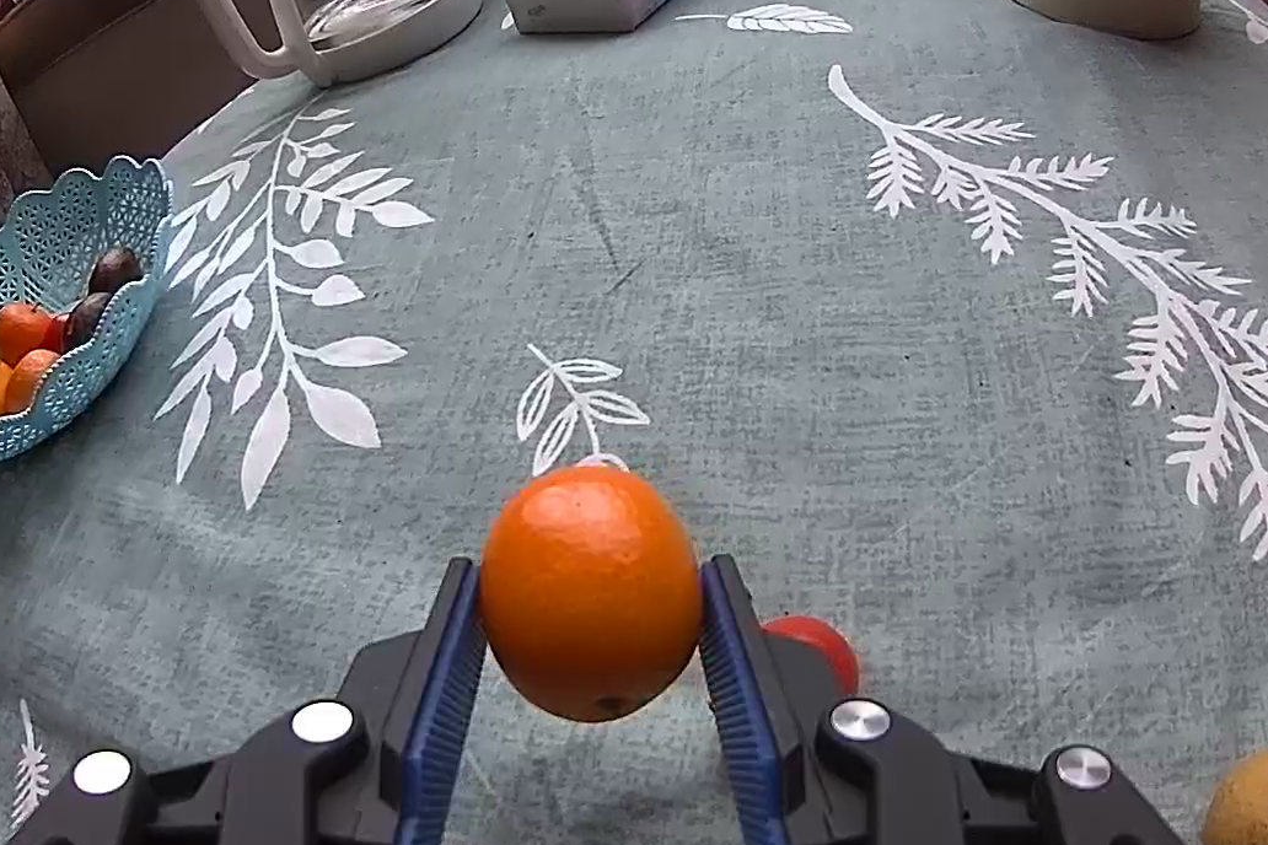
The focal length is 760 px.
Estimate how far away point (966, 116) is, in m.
0.262
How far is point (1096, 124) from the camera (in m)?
0.239
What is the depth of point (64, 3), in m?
0.727
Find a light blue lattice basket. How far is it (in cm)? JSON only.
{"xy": [55, 230], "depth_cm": 37.0}
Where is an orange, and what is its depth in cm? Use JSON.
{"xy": [587, 596], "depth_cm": 10.2}
